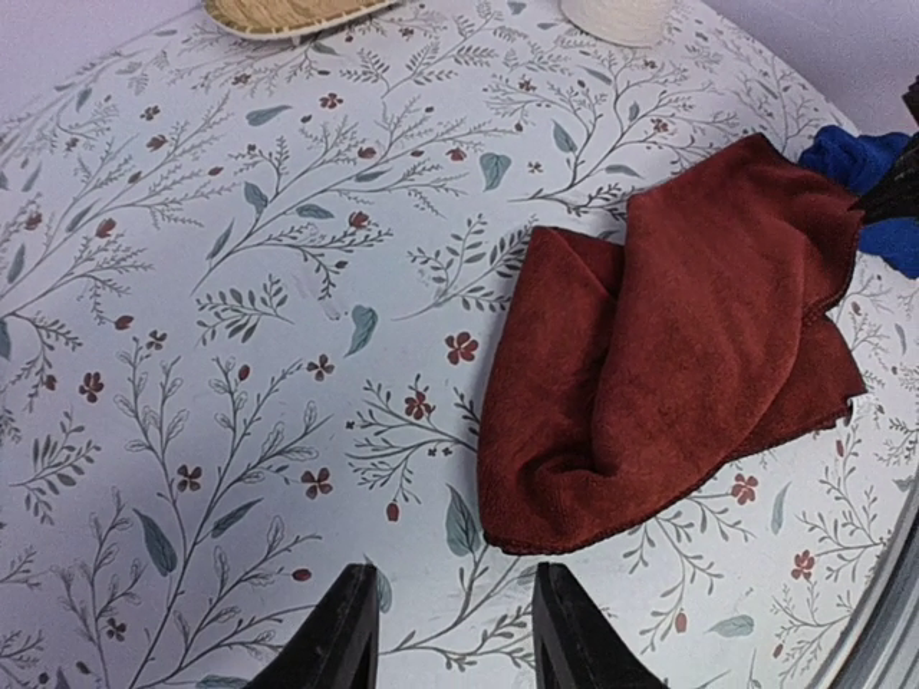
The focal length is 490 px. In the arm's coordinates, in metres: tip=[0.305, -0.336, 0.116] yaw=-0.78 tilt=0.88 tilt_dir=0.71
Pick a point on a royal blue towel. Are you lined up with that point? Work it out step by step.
Royal blue towel: at (853, 161)
Spot straight below the gripper: (430, 567)
Error right in the image ≈ 0.305 m
Error up in the image ≈ 0.241 m
Image right, in the arm's axes = (cos(yaw), sin(yaw)) = (cos(-0.78), sin(-0.78)) = (0.711, -0.703)
Image up, in the arm's axes = (-sin(yaw), cos(yaw)) = (0.703, 0.711)
Move = error right · image right + error up · image up = 0.305 · (0.711, -0.703) + 0.241 · (0.703, 0.711) = (0.386, -0.043) m
New position = tip + move = (0.305, -0.336) + (0.386, -0.043) = (0.691, -0.379) m
Distance to move = √(0.386² + (-0.043)²) = 0.388 m
Lined up (within 0.02 m)? 0.388 ≥ 0.02, so no
